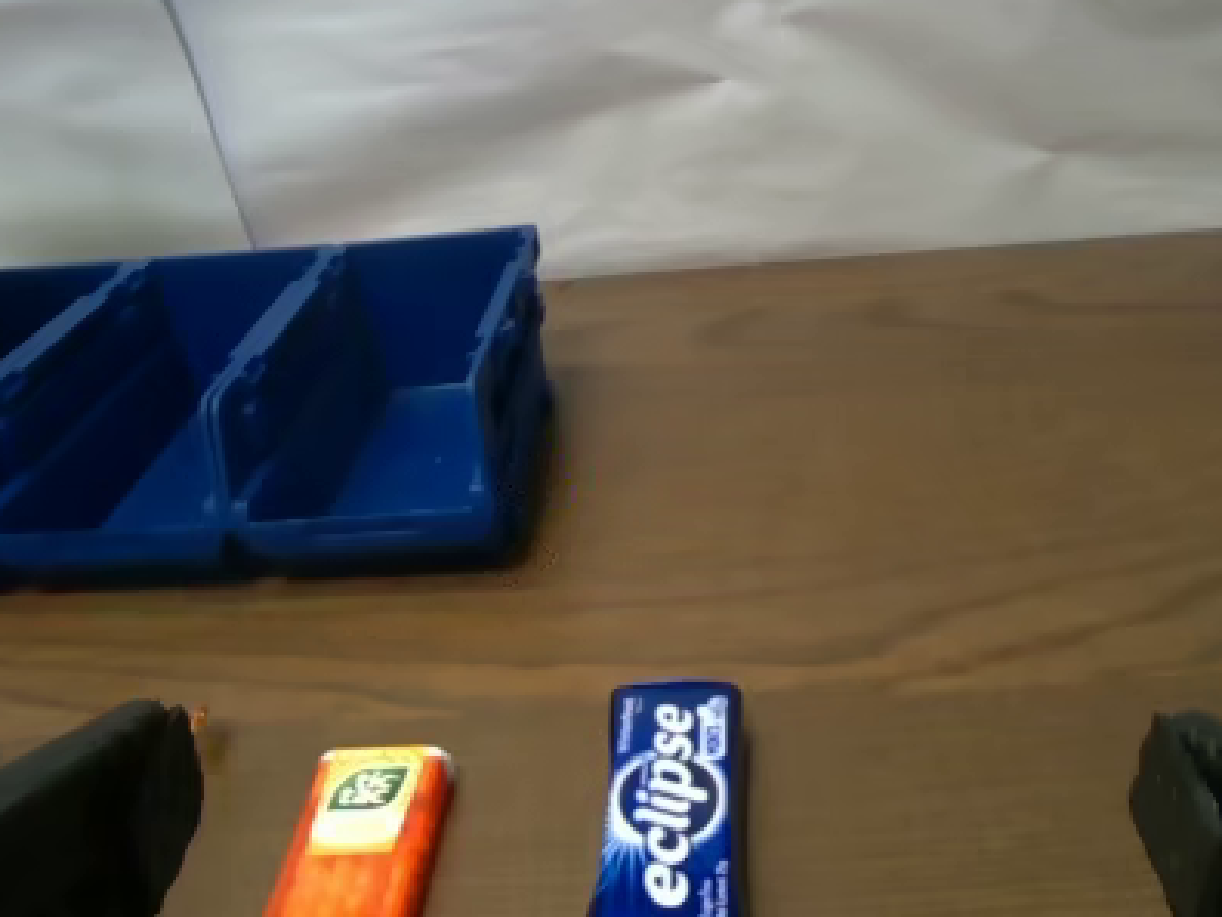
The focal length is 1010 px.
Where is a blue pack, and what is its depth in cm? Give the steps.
Position in the image: (671, 850)
Edge pixels: (606, 815), (742, 815)
Size in the image = 742 − 606 = 136 px
True size ≈ 3.5 cm
Distance from the camera = focal length × true size ÷ size in the image = 1010 × 3.5 ÷ 136 = 26.0 cm
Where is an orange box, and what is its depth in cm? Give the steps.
Position in the image: (356, 872)
Edge pixels: (296, 833), (430, 871)
Size in the image = √((430 − 296)² + (871 − 833)²) = 139 px
True size ≈ 4.0 cm
Distance from the camera = focal length × true size ÷ size in the image = 1010 × 4.0 ÷ 139 = 29.1 cm
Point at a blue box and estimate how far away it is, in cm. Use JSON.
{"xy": [232, 409], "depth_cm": 37.4}
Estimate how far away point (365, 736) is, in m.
0.325
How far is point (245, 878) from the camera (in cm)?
28.4
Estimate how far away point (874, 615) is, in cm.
35.2
